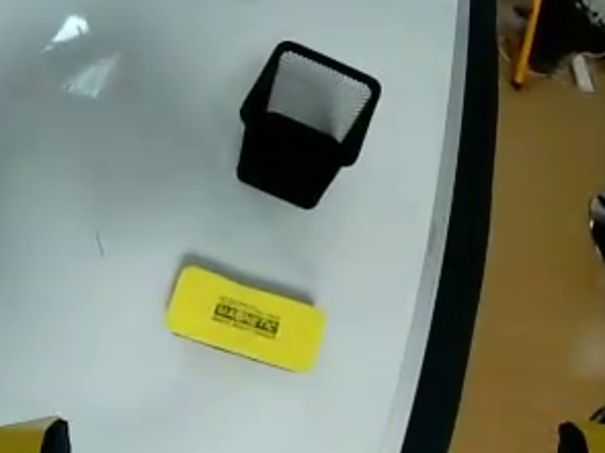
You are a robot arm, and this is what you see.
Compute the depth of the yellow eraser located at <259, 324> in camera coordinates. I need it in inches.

11.7

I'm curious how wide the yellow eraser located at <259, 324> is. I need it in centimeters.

4.8

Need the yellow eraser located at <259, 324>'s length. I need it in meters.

0.108

